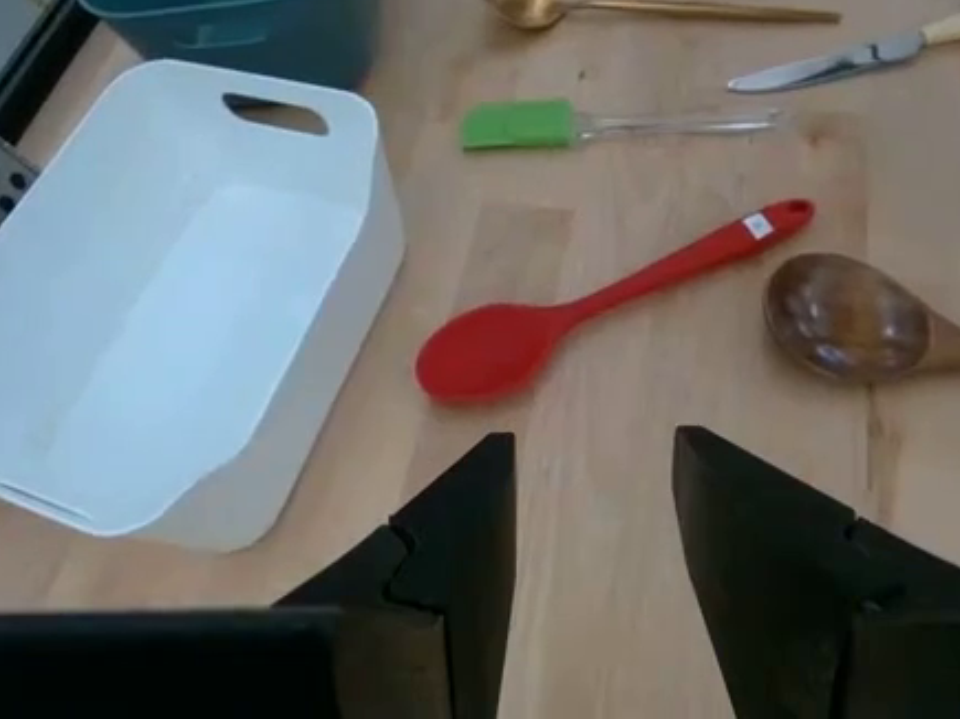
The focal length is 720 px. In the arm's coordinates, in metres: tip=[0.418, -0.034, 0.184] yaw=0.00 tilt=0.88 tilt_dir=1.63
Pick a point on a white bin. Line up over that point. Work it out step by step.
White bin: pixel (142, 345)
Where the gripper would land: (588, 626)
Offset right in the picture ≈ -0.213 m
Offset up in the picture ≈ 0.131 m
Picture right, in the arm's axes = (cos(yaw), sin(yaw)) = (cos(0.00), sin(0.00)) = (1.000, 0.000)
Picture up, in the arm's axes = (-sin(yaw), cos(yaw)) = (0.000, 1.000)
Move = offset right · picture right + offset up · picture up = -0.213 · (1.000, 0.000) + 0.131 · (0.000, 1.000) = (-0.213, 0.131) m
Goal = tip + move = (0.418, -0.034) + (-0.213, 0.131) = (0.205, 0.097) m
Length of the move = √((-0.213)² + 0.131²) = 0.250 m
Lined up already (within 0.02 m)? 0.250 ≥ 0.02, so no
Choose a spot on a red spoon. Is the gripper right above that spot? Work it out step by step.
Red spoon: pixel (605, 305)
Where the gripper would land: (588, 626)
Offset right in the picture ≈ 0.014 m
Offset up in the picture ≈ 0.133 m
Picture right, in the arm's axes = (cos(yaw), sin(yaw)) = (cos(0.00), sin(0.00)) = (1.000, 0.000)
Picture up, in the arm's axes = (-sin(yaw), cos(yaw)) = (0.000, 1.000)
Move = offset right · picture right + offset up · picture up = 0.014 · (1.000, 0.000) + 0.133 · (0.000, 1.000) = (0.014, 0.133) m
Goal = tip + move = (0.418, -0.034) + (0.014, 0.133) = (0.432, 0.099) m
Length of the move = √(0.014² + 0.133²) = 0.134 m
Lined up (within 0.02 m)? 0.134 ≥ 0.02, so no
